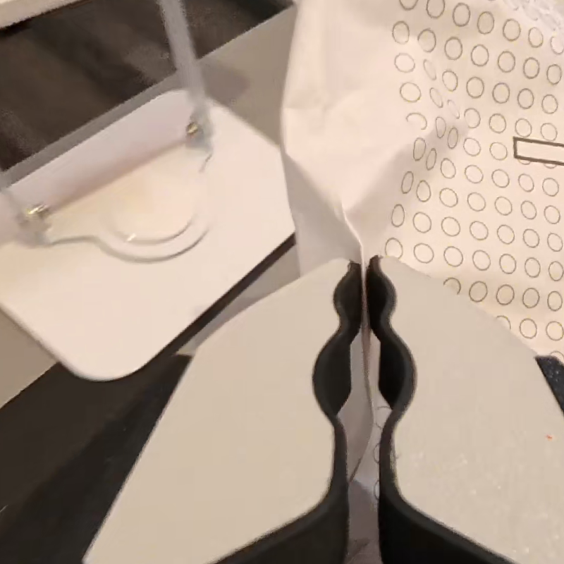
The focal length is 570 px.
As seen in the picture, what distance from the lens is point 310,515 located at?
6.8 centimetres

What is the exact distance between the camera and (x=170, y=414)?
8.6 centimetres

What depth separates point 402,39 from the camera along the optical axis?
0.501 ft

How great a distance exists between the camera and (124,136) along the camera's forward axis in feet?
1.54

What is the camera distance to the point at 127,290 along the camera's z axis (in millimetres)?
400

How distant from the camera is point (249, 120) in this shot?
1.619ft

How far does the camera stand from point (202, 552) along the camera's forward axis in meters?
0.07

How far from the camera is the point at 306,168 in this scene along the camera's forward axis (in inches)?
5.81
